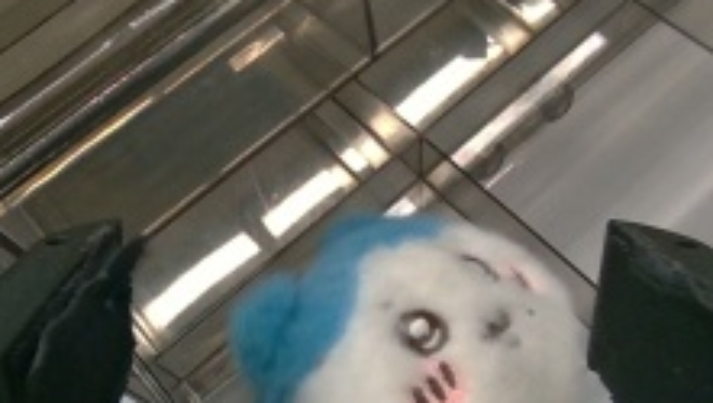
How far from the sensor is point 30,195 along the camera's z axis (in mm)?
95

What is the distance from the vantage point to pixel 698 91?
0.205 metres

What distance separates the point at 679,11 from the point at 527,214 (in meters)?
0.082

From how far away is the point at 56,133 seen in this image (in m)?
0.100

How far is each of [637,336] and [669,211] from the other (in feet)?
0.356

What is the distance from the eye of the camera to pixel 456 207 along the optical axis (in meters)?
0.196

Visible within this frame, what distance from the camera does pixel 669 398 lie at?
0.084 m

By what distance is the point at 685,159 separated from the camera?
0.195 meters

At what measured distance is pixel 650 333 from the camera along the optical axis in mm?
88

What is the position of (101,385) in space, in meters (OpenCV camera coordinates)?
(-0.031, 0.023, 0.083)

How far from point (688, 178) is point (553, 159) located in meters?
0.035

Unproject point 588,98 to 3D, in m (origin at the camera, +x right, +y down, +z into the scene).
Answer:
(0.066, -0.029, 0.208)

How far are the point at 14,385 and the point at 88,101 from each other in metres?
0.049

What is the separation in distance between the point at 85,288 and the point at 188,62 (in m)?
0.042

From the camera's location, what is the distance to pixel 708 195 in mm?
189

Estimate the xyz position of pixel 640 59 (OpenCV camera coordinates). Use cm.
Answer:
(8.2, -4.1, 21.3)

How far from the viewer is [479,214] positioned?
0.195m
